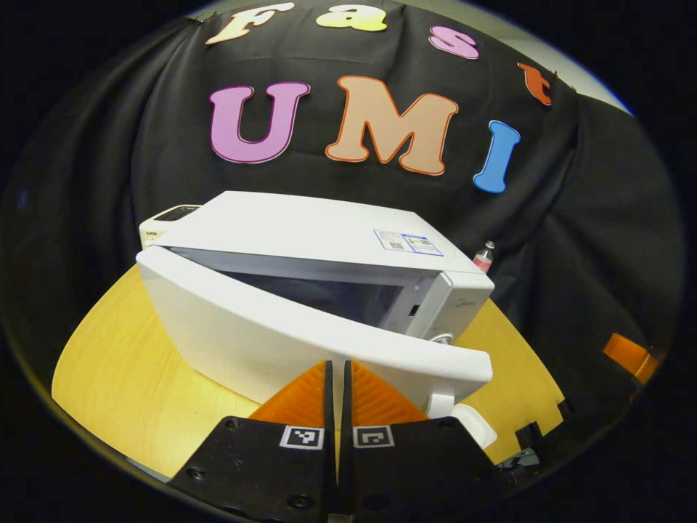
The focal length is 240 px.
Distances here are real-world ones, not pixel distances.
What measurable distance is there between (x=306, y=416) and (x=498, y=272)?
94.3cm

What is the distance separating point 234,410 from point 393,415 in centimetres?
29.5

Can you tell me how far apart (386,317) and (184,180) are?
0.740m

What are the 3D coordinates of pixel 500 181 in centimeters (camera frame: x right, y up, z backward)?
(50.3, 29.8, -60.3)

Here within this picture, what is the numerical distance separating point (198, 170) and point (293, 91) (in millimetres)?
392

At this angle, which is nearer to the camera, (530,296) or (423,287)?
(423,287)

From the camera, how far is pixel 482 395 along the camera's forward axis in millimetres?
309

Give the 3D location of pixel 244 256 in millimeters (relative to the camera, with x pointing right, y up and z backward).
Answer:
(-98, 6, -203)

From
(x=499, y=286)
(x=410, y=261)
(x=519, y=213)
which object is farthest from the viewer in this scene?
(x=499, y=286)

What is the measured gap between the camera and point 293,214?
0.318 m

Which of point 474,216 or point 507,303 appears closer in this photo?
point 474,216

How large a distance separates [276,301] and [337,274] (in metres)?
0.082

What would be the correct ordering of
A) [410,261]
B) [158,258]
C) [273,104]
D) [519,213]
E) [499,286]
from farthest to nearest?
[499,286] → [519,213] → [273,104] → [410,261] → [158,258]

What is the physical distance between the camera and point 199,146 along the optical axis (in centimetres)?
52.1

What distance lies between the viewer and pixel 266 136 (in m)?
0.534

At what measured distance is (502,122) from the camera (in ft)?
1.647

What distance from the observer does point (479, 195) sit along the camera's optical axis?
640mm

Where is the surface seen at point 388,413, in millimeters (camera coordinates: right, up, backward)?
(19, -77, -82)

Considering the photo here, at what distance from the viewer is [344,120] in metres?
0.508

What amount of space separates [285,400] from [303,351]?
0.183ft

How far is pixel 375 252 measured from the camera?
0.820 ft

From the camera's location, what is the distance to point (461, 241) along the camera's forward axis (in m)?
0.706
